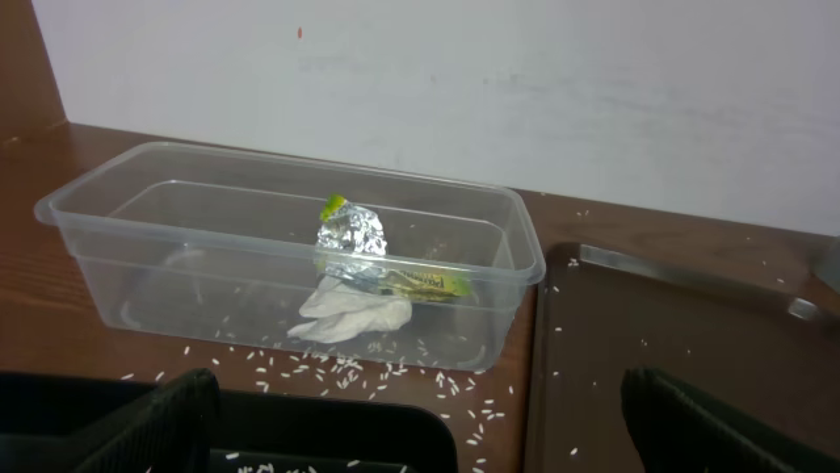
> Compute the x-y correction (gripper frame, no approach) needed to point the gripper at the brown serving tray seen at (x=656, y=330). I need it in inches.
8.3 inches to the right and 6.8 inches down
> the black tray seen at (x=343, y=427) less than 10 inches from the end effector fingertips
yes
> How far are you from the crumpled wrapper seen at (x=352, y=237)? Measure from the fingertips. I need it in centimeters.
28.3 centimeters
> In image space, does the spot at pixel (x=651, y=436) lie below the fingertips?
yes
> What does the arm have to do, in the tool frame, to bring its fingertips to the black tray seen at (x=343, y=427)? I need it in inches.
1.7 inches to the left, 4.9 inches down and 3.6 inches forward
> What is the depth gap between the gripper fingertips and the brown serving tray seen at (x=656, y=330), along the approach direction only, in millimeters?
237 millimeters
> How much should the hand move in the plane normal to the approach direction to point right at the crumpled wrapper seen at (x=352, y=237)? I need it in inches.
2.4 inches to the left and 3.5 inches down
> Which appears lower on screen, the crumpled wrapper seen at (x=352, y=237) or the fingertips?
the fingertips
